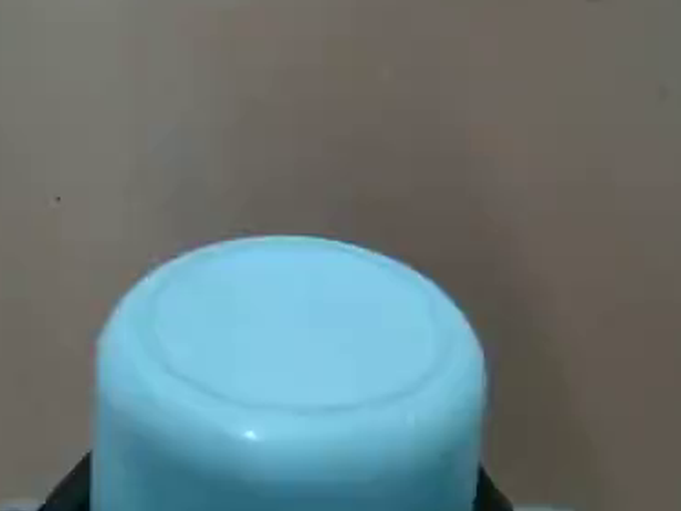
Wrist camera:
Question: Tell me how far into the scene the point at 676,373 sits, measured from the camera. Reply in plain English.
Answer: It's roughly 42.4 cm from the lens.

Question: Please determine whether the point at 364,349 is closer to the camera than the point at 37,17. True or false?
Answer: True

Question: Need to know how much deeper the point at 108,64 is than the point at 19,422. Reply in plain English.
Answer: Around 7.0 cm deeper.

